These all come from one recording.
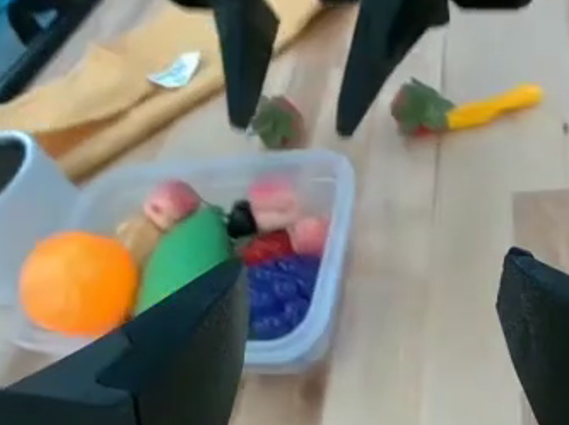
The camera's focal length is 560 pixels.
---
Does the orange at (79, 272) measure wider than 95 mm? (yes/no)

No.

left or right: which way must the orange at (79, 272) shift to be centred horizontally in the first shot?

Right.

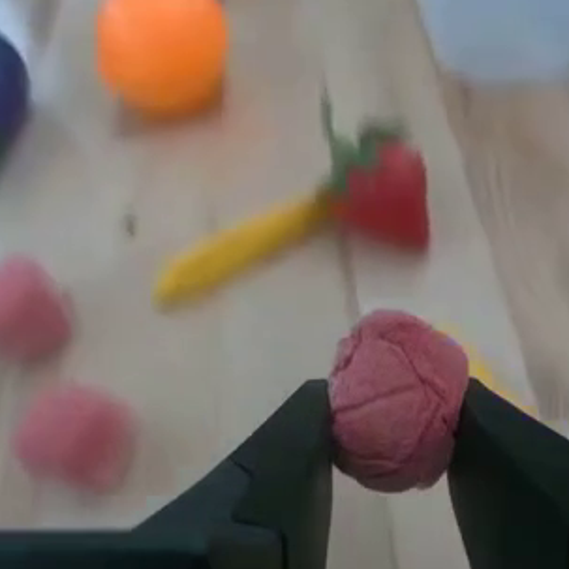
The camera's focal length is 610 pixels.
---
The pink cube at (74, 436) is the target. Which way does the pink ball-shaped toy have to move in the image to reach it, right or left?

Left.

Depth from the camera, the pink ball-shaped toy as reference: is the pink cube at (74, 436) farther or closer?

Farther.

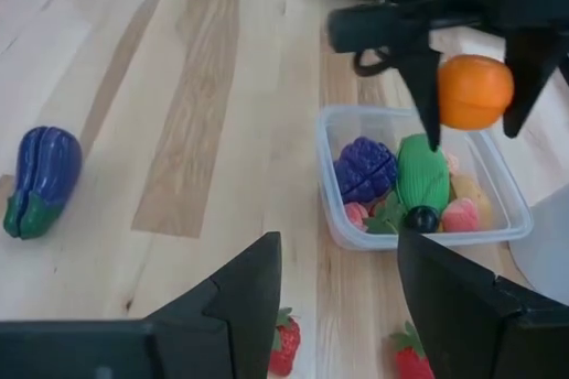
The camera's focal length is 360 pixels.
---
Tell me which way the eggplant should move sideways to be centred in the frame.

Right.

